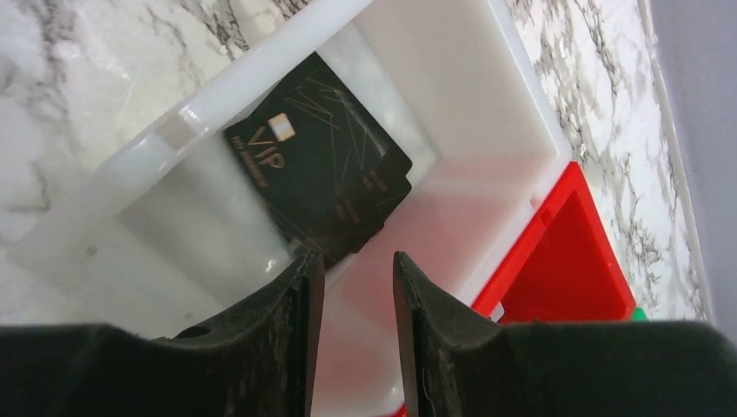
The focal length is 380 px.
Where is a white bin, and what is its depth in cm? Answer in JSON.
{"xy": [157, 245], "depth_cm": 15.8}
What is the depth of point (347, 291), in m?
0.19
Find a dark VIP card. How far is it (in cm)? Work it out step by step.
Location: (326, 165)
Endpoints: (263, 102), (377, 231)
Size in pixels = √((377 - 263)² + (231 - 102)²) = 172 px
Physical size ≈ 8.9 cm
Distance from the camera = focal length · physical size / size in pixels = 380 · 8.9 / 172 = 19.7 cm
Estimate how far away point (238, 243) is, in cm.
17.5
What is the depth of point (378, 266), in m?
0.19
